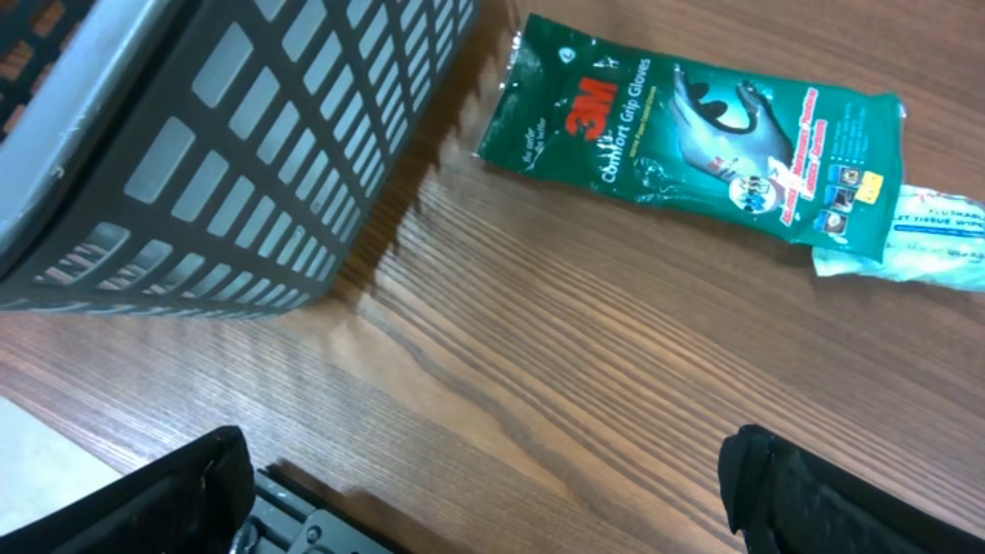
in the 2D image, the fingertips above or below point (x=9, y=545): above
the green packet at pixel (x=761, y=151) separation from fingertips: 35.9 cm
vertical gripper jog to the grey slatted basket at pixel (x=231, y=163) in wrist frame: 2.9 cm up
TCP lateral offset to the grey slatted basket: 9.8 cm to the left
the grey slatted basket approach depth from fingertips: 11.6 cm
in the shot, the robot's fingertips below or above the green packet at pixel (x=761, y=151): below
